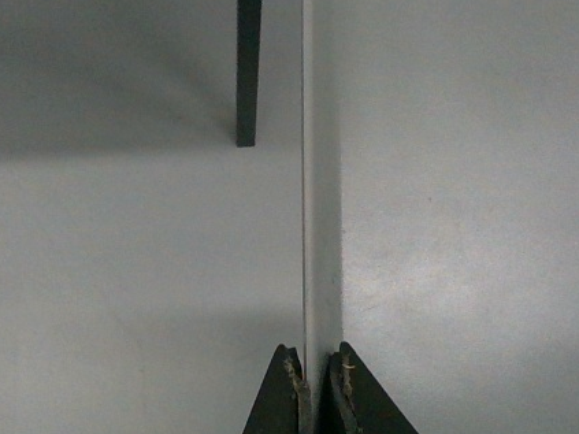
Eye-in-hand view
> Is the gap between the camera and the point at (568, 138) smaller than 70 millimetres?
No.
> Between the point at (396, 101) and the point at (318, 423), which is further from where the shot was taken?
The point at (396, 101).
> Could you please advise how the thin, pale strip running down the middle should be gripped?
Gently, with one jaw on each side
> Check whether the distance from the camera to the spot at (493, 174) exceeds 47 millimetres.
Yes.
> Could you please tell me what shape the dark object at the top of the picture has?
A long, narrow bar
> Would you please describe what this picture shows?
Two dark, worn gripper jaws are at the bottom beside a thin, pale upright edge, with plain grey surfaces on either side and a dark bar at the top.
